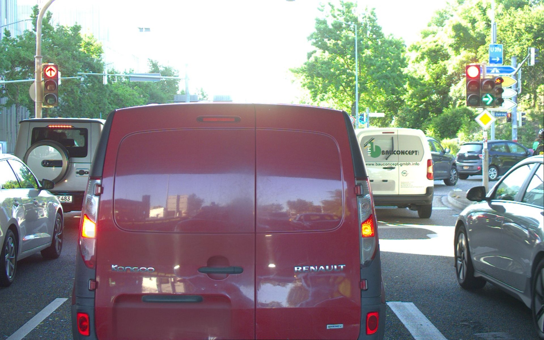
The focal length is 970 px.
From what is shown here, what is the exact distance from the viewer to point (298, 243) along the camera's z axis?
511 cm

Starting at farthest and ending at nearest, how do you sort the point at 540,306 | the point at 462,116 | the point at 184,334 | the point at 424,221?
the point at 462,116 → the point at 424,221 → the point at 540,306 → the point at 184,334

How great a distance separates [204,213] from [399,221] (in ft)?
46.3

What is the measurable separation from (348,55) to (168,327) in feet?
234

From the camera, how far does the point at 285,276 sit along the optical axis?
5.08 m

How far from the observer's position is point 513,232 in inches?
338

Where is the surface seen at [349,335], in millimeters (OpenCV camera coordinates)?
(420, 883, 5113)

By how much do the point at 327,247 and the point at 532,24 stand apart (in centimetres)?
6670

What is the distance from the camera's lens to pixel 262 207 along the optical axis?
16.7 ft

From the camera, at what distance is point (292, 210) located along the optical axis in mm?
5091

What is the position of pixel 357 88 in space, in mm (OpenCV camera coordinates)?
(6954, -6146, 77170)

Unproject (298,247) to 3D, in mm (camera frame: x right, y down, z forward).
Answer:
(148, 421, 5097)

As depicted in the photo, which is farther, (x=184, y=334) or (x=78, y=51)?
(x=78, y=51)

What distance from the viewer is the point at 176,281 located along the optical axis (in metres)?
5.08

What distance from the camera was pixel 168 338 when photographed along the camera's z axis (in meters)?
5.07

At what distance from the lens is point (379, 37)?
7539cm

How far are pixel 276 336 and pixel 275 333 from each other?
44 mm

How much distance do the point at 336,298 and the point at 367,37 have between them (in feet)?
220

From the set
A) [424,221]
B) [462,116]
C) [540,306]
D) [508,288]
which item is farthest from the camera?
[462,116]

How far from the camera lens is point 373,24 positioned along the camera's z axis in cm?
7403

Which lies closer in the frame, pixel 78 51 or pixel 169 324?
pixel 169 324

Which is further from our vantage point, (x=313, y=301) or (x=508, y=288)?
(x=508, y=288)

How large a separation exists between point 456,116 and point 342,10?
42.0ft
